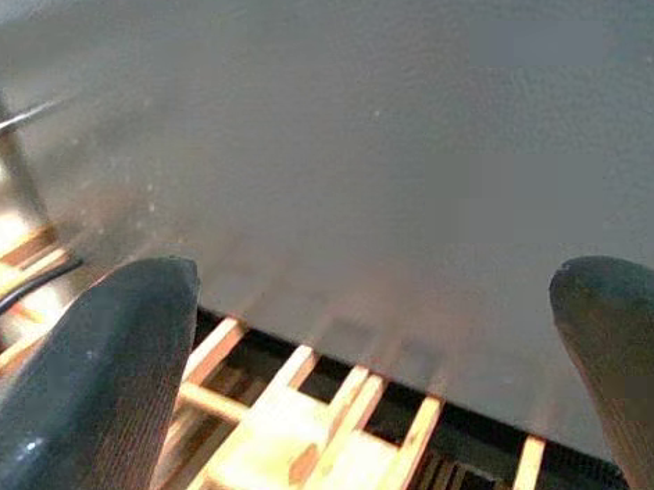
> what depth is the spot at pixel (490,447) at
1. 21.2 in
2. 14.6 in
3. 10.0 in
3.
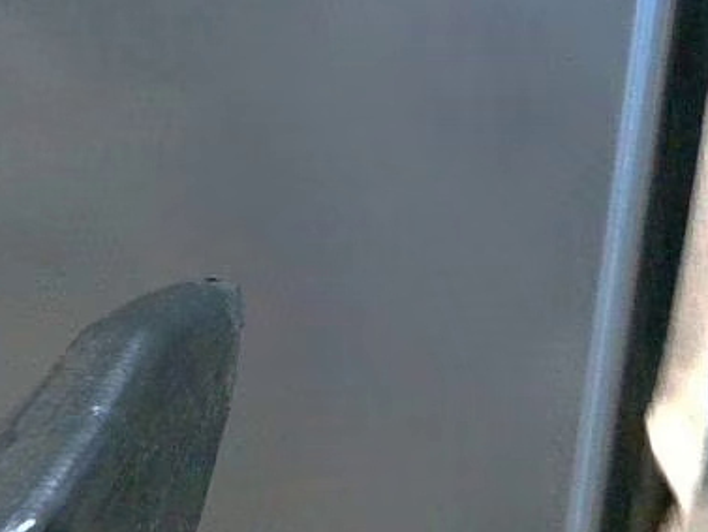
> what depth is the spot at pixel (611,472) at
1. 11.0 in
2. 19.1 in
1.
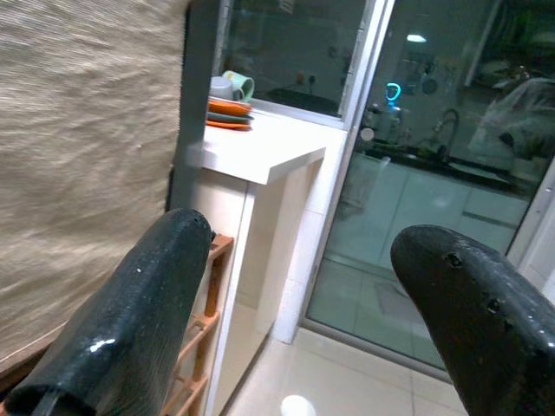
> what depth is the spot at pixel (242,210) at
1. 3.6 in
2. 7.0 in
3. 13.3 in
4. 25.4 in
4.
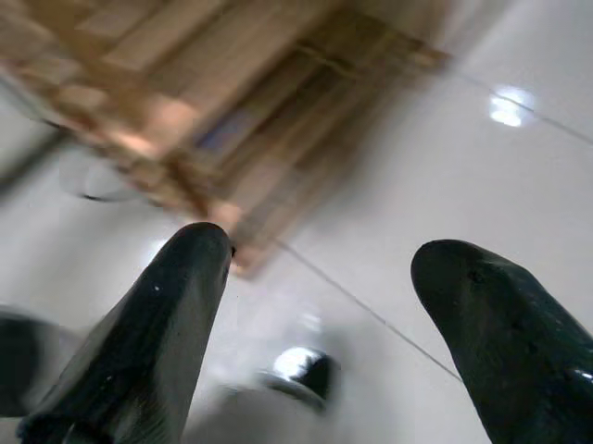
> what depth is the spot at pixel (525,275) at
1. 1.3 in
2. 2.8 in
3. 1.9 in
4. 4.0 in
2.
